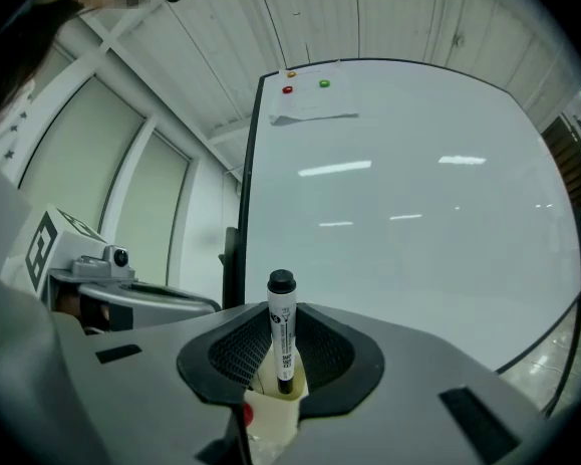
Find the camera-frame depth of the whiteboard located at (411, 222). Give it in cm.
19.0 cm
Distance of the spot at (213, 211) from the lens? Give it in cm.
194.9 cm
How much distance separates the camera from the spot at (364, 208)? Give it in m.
0.212 m
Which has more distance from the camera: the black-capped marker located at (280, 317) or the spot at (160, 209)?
the spot at (160, 209)
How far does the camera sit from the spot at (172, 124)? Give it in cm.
117.0 cm
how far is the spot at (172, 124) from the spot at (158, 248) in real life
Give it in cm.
143.2 cm
